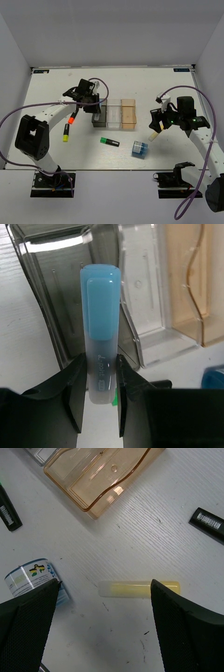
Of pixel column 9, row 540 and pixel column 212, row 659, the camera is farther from pixel column 9, row 540.
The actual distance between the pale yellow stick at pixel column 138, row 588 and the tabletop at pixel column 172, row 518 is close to 11.5 cm.
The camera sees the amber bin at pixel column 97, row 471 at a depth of 28.4 cm.
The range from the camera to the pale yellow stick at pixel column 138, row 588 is 27.2 cm.
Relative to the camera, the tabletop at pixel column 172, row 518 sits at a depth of 27.0 cm.
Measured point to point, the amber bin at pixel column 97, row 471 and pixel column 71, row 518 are 8.4 cm apart.
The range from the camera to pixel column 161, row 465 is 27.2 cm.
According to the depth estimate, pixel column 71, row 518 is 28.9 cm from the camera.
